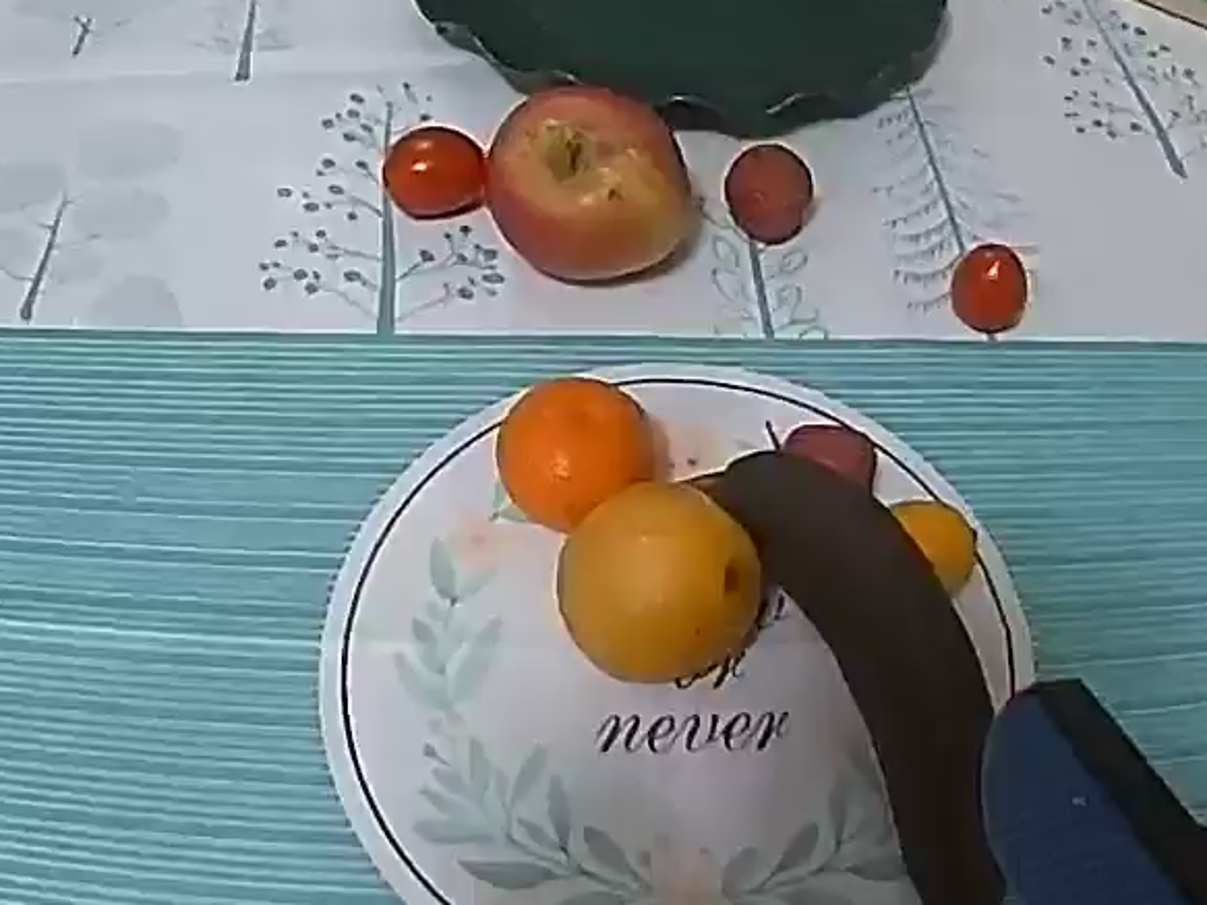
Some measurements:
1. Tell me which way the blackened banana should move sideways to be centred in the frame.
left
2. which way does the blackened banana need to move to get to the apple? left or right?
left
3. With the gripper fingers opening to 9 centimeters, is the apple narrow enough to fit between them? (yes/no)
yes
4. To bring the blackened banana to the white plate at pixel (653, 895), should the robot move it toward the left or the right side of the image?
left
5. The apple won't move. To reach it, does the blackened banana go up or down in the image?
up
